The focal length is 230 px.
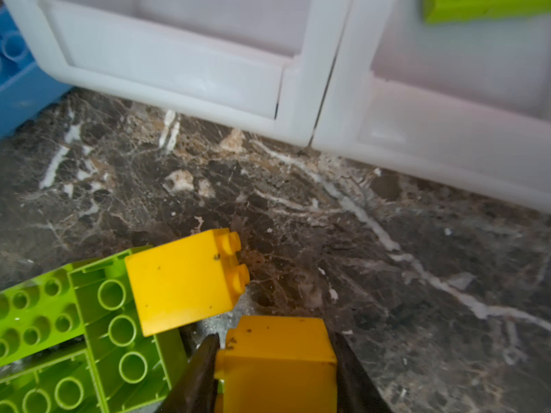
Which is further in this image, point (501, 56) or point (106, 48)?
point (501, 56)

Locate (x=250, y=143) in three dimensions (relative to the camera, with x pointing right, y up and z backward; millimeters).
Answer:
(-14, 32, -127)

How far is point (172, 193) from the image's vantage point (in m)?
0.127

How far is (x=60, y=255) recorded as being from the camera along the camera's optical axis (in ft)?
0.414

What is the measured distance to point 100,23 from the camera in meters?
0.085

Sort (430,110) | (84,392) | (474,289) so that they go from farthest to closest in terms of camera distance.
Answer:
(474,289) > (84,392) > (430,110)

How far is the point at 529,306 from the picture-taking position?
120 millimetres

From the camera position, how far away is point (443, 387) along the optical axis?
11.9 cm

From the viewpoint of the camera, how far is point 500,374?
0.389 ft

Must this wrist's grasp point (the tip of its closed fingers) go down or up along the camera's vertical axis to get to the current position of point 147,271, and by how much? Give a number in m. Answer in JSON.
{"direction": "up", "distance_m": 0.028}

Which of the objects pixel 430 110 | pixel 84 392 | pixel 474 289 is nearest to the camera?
pixel 430 110

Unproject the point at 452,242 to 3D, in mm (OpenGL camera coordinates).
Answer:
(92, -18, -123)

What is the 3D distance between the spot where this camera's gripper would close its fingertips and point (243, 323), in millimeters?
13

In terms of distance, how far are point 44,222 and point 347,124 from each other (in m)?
0.166

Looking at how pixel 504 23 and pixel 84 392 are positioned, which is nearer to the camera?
pixel 84 392

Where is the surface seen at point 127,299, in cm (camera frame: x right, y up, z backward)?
(-6.8, -4.0, -10.4)

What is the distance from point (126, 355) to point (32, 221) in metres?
0.093

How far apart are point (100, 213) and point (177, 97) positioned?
0.079 meters

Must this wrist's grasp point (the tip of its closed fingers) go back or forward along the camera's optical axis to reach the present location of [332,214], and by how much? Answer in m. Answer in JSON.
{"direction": "forward", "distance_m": 0.032}

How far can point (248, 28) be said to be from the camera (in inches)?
5.08

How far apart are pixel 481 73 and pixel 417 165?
7.7 centimetres

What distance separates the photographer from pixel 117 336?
103mm

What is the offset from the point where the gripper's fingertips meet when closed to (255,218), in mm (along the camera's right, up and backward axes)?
(-8, 47, -32)

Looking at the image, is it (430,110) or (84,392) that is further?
(84,392)

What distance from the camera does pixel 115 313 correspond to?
0.111 metres

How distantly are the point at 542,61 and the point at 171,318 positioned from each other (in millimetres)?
212
